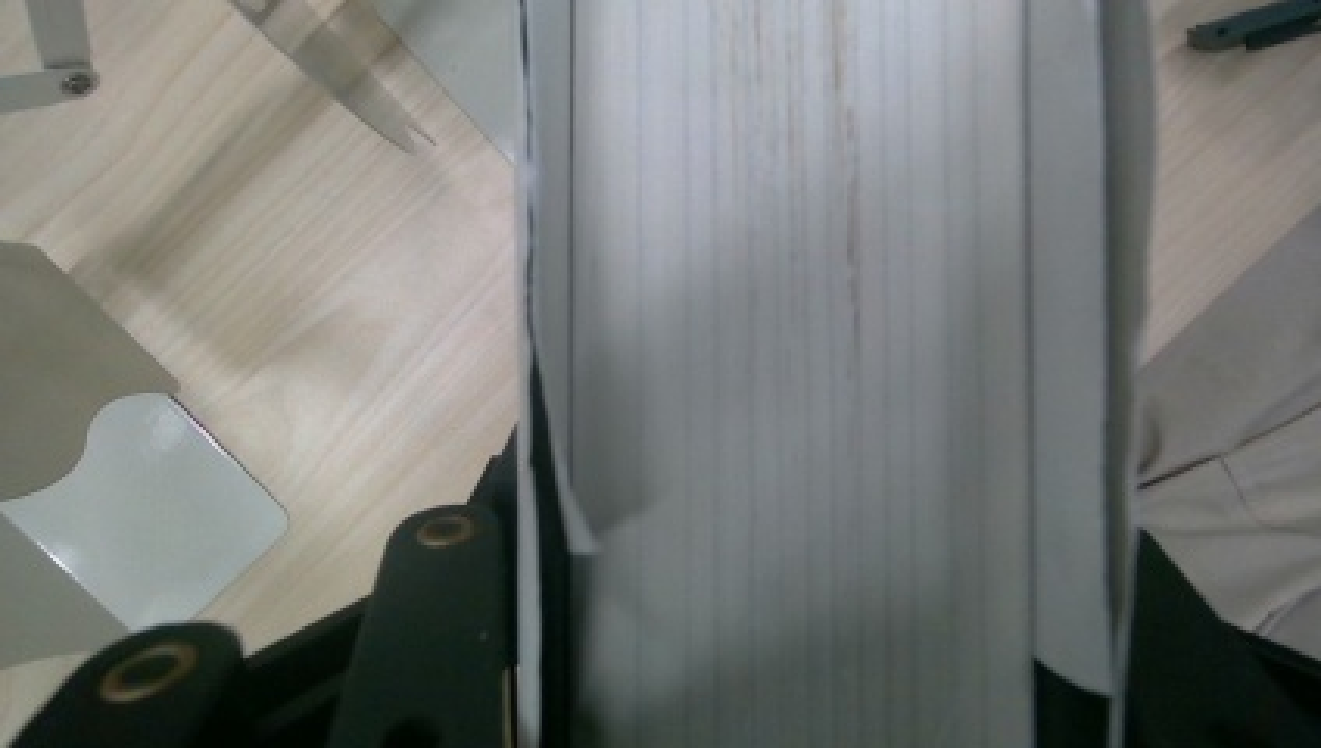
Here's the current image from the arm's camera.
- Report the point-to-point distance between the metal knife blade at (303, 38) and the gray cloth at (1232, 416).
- About 0.490 meters.
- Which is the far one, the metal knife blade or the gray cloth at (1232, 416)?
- Probably the gray cloth.
